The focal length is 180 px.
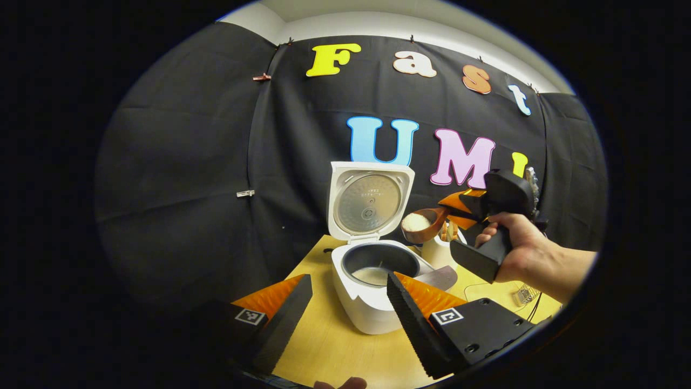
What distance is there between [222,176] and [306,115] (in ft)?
1.69

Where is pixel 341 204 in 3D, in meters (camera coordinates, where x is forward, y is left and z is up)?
(0.438, 0.016, -0.017)

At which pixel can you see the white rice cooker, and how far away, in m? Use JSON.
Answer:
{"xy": [372, 302], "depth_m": 0.236}

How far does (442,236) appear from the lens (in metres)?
0.53

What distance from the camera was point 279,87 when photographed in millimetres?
683

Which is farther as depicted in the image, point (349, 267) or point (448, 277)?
point (349, 267)

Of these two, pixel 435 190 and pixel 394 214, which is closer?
pixel 394 214

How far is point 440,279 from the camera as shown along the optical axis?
0.28 metres

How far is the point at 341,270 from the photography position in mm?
381

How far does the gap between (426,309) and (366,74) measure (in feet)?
3.17

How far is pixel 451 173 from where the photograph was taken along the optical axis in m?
0.71

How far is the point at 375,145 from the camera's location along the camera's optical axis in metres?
0.74

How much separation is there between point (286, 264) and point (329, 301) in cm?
60.4

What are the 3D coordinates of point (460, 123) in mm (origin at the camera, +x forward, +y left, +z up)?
(638, -555, 419)

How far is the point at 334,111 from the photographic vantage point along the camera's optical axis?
0.72 metres

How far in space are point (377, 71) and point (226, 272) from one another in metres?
1.38

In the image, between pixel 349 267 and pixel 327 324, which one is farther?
pixel 349 267

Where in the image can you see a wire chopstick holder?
(522, 296)

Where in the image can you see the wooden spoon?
(418, 224)

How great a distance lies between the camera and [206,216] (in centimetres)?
56.2
